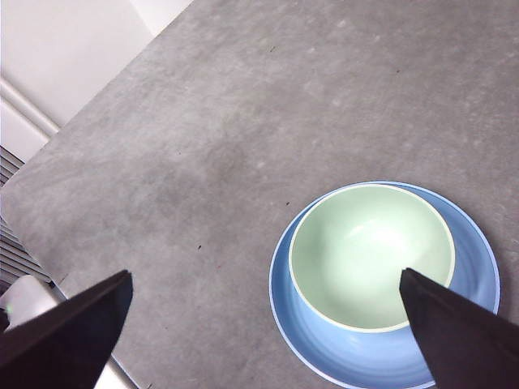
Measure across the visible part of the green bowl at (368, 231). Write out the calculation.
Real size ≈ 13.6 cm
Opposite edges: (314, 310), (426, 202)
Size in pixels = √((426 − 314)² + (310 − 202)²) = 156 px
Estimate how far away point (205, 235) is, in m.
0.461
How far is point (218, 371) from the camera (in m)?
0.361
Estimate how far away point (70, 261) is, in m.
0.526
